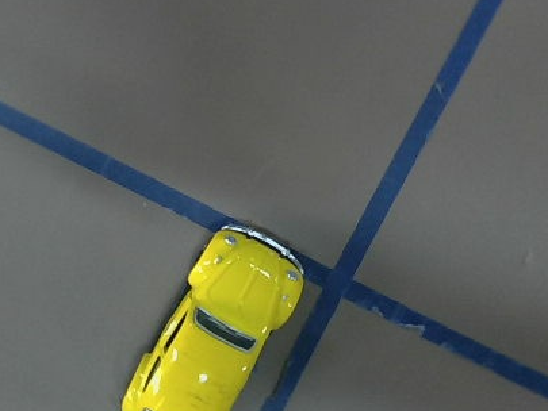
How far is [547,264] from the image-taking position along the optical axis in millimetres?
278

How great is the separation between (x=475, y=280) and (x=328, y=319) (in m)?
0.07

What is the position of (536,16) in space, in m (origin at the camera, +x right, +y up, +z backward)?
(0.106, 0.077, -0.268)

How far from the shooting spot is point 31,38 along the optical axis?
9.94 inches

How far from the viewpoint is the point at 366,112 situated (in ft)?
0.87

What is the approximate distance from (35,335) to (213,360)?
0.08 meters

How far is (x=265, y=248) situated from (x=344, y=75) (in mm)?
78

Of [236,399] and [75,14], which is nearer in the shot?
[75,14]

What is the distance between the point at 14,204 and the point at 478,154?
0.20 meters

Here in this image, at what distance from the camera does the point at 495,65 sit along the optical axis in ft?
0.88

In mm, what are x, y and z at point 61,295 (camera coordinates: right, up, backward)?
(-92, -39, -264)

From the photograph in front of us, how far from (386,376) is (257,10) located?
166 mm

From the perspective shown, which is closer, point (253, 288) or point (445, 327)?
point (253, 288)

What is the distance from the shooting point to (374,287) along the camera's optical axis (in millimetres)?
273

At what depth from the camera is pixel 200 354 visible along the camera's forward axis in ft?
0.83

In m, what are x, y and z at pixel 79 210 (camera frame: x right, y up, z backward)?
(-0.083, -0.002, -0.261)

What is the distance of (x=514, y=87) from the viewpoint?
27.0 cm

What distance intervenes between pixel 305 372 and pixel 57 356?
0.11 m

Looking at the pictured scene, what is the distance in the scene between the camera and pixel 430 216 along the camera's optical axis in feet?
0.89

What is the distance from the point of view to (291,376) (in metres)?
0.28

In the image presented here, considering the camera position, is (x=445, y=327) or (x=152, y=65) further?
(x=445, y=327)
